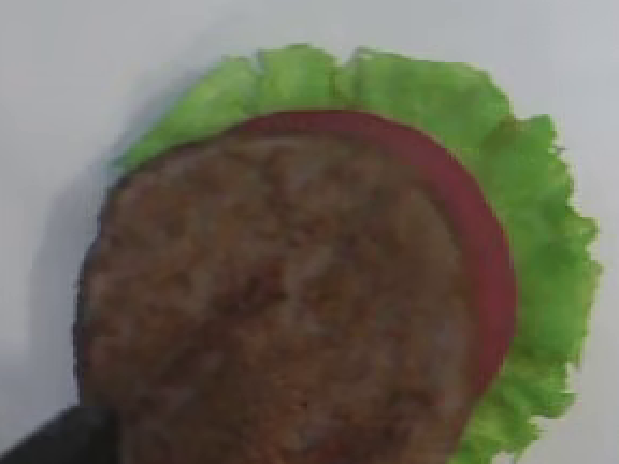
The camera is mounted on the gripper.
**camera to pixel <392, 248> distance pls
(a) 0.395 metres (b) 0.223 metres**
(b) 0.223 metres

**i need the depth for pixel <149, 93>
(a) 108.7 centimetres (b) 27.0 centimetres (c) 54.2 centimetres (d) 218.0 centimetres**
(b) 27.0 centimetres

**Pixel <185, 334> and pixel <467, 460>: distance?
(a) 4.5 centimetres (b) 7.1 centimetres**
(b) 7.1 centimetres

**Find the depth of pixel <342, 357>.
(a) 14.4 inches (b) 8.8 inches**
(b) 8.8 inches

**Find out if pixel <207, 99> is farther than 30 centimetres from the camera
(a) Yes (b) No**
(b) No

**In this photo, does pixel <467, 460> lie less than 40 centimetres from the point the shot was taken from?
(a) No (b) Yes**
(b) Yes

